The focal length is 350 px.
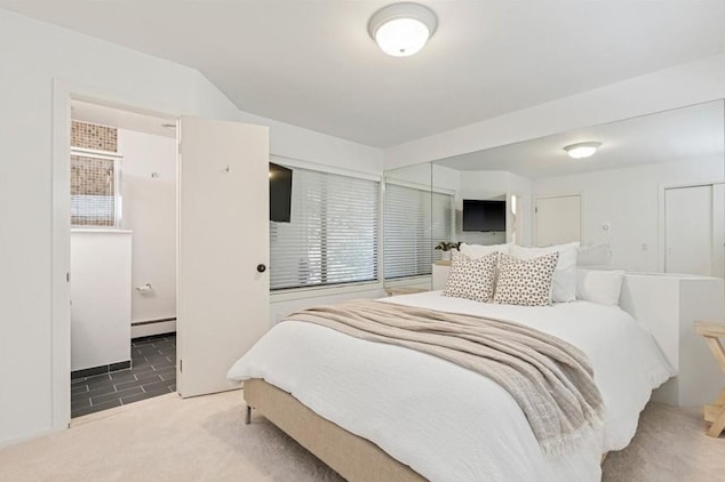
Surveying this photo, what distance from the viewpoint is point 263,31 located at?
223 centimetres

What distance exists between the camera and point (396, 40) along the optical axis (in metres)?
2.10

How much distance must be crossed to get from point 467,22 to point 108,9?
83.0 inches

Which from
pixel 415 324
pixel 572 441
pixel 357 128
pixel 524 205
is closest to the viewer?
pixel 572 441

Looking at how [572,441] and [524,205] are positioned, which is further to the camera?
[524,205]

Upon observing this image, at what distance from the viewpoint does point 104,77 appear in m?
2.39

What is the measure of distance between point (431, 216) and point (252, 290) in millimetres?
2349

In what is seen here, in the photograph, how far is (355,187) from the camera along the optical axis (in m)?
4.64

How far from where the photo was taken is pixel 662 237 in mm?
2659

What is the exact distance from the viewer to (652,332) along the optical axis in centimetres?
258

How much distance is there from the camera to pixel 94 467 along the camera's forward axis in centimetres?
181

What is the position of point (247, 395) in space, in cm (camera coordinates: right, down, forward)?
(-74, 99, 225)

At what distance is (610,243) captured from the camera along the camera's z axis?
2.89 meters

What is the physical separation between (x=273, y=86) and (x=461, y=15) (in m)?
1.63

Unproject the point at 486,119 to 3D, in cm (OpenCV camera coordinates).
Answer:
(127, -125, 360)

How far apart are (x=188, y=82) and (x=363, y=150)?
2.38 meters

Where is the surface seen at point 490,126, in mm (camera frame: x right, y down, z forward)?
(1300, -1172, 3586)

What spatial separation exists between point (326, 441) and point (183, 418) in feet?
4.16

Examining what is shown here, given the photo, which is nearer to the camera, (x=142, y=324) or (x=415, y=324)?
(x=415, y=324)

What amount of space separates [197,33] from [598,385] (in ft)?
9.83

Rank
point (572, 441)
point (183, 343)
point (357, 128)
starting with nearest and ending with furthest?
1. point (572, 441)
2. point (183, 343)
3. point (357, 128)

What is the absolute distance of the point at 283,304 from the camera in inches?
151

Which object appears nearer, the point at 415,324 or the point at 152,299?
the point at 415,324
